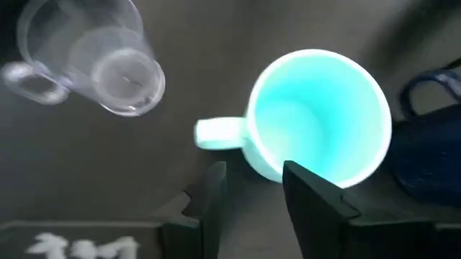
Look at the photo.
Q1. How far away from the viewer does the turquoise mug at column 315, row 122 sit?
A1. 21.0 centimeters.

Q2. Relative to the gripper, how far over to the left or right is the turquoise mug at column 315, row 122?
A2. Right by 6.5 centimeters.

